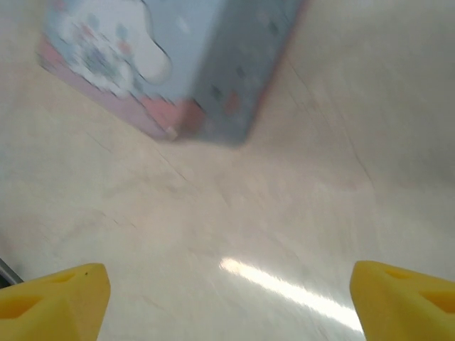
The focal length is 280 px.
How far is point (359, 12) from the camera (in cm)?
16.1
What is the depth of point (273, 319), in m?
0.187
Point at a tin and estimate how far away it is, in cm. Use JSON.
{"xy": [178, 64], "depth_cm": 13.7}
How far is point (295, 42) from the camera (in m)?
0.182
